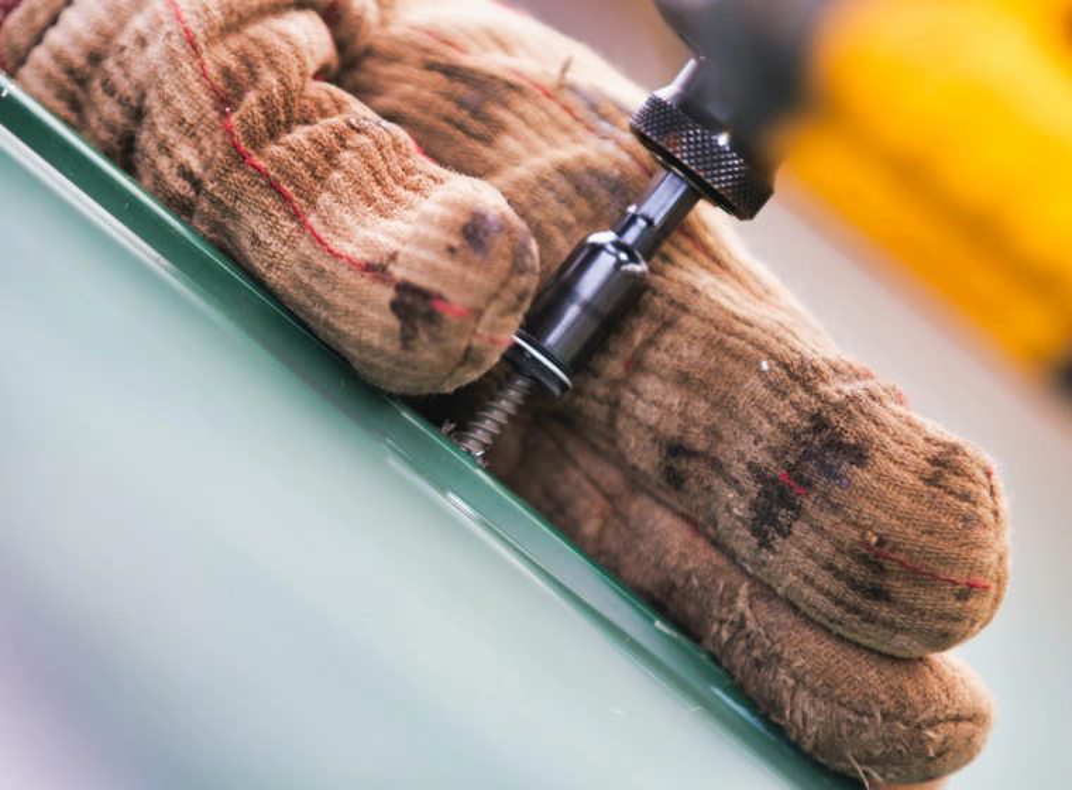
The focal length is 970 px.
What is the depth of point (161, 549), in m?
0.130
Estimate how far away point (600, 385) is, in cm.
16.9
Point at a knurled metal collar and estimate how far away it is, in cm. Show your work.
Location: (701, 158)
Opposite edges: (641, 109), (763, 205)
Apparent span = sqrt((763 - 641)**2 + (205 - 109)**2) = 155 px
True span ~ 2.2 cm
Depth = focal length * true span / apparent span = 970 * 2.2 / 155 = 13.8 cm
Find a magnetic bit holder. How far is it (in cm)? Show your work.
Location: (625, 250)
Opposite edges: (470, 453), (718, 123)
Apparent span = sqrt((718 - 470)**2 + (453 - 123)**2) = 413 px
True span ~ 6.6 cm
Depth = focal length * true span / apparent span = 970 * 6.6 / 413 = 15.5 cm
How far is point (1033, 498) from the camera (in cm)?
18.5
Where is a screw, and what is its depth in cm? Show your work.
Location: (495, 415)
Opposite edges: (467, 452), (526, 375)
Apparent span = sqrt((526 - 467)**2 + (452 - 375)**2) = 97 px
True span ~ 1.6 cm
Depth = focal length * true span / apparent span = 970 * 1.6 / 97 = 16.0 cm
